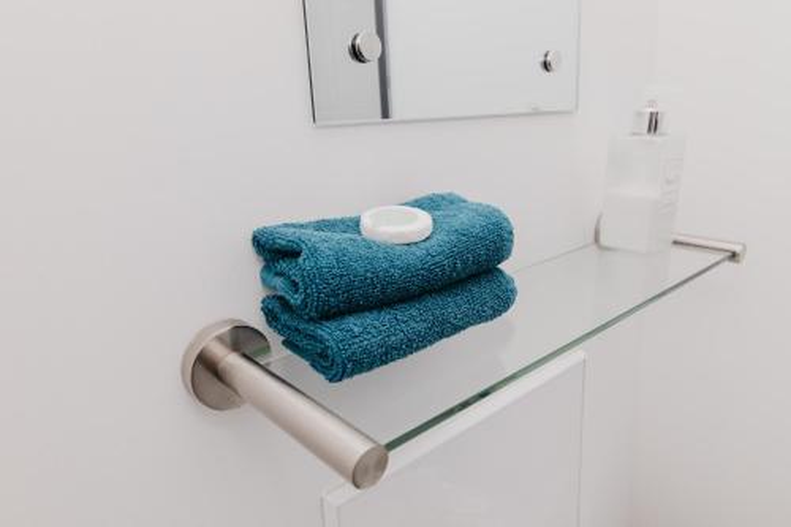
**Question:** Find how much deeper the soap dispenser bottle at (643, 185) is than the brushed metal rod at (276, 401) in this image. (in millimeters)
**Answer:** 285 mm

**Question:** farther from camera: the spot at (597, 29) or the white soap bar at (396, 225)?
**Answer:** The spot at (597, 29)

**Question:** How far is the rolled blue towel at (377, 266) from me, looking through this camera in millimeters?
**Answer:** 393 mm

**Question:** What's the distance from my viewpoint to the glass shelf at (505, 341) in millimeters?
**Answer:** 500 mm

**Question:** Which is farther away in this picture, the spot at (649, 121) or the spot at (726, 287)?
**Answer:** The spot at (726, 287)

